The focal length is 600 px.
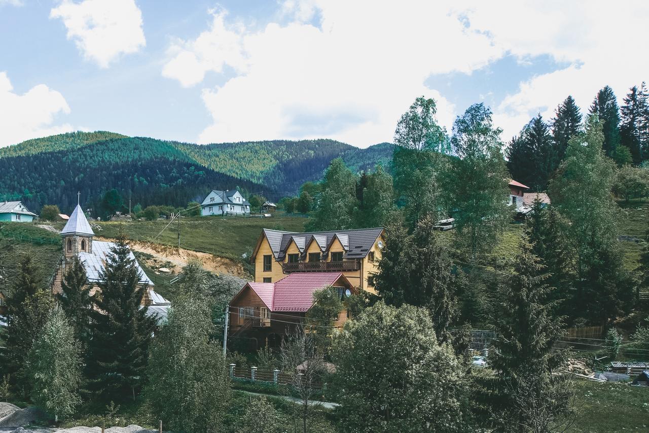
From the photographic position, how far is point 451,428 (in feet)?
83.0

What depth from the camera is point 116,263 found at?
145 ft

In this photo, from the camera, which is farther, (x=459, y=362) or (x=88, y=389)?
(x=88, y=389)

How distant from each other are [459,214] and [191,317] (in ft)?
108

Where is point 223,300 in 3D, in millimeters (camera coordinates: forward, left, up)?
(53812, 9011, -7491)

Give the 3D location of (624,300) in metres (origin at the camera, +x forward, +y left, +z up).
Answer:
(42.75, -21.37, -5.95)

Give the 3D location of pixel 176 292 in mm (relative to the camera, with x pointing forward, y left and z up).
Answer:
(53250, 13140, -6738)

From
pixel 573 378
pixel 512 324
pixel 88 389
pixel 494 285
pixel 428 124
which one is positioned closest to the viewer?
pixel 512 324

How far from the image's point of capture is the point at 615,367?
3644 centimetres

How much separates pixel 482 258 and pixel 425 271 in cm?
3063

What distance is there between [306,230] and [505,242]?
25.2 meters

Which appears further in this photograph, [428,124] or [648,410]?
[428,124]

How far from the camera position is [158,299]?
61.3 m

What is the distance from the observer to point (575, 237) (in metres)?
48.8

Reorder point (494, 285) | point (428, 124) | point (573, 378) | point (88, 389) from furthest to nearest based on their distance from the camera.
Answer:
point (428, 124) → point (494, 285) → point (88, 389) → point (573, 378)

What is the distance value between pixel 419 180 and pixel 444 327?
3356cm

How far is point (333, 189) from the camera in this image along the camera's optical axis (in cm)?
7419

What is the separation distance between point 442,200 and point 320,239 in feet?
49.7

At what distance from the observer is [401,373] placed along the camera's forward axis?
86.4ft

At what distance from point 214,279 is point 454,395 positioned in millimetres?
44044

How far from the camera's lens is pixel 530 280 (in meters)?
26.1

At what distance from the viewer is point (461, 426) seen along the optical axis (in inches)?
1004

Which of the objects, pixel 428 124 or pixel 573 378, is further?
pixel 428 124
